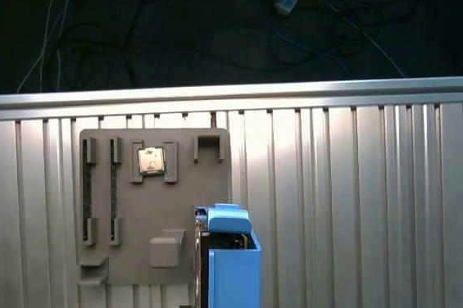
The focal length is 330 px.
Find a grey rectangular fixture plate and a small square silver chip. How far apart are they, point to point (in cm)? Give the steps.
Grey rectangular fixture plate: pixel (127, 241), depth ≈ 45.3 cm
Small square silver chip: pixel (152, 160), depth ≈ 43.9 cm
Offset in the image plane ≈ 11.6 cm
Depth offset = 45.3 − 43.9 = 1.4 cm
Straight-line distance = √(offset in the image plane² + depth offset²) = √(11.6² + 1.4²) = 11.7 cm
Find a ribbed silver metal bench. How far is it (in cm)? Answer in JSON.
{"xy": [365, 241], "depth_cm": 46.0}
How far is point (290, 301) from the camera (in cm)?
46.1
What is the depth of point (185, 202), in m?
0.452
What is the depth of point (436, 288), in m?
0.461
